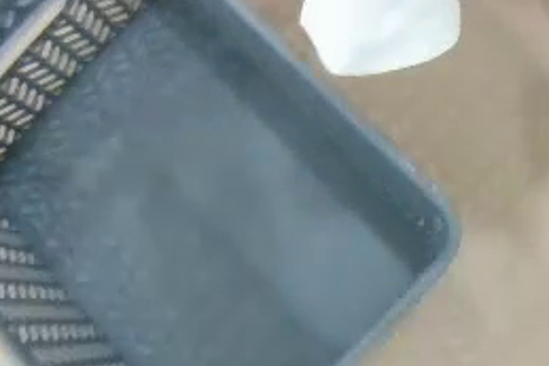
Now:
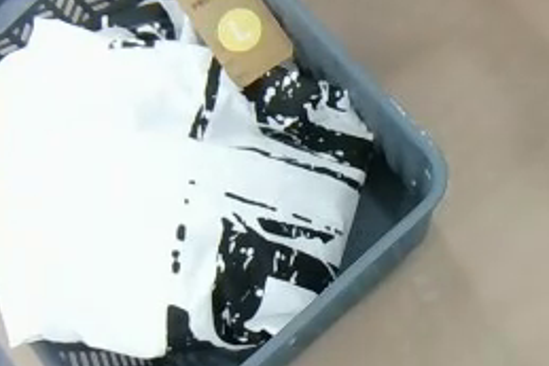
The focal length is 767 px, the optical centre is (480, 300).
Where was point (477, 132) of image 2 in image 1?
[480, 161]
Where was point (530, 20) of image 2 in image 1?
[526, 42]
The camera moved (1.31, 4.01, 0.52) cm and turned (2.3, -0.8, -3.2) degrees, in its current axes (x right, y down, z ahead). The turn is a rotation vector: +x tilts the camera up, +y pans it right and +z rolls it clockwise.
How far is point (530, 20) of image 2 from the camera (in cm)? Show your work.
In image 1: (526, 42)
Lens distortion: too large to triangulate
Depth by eye ≈ 50.3 cm
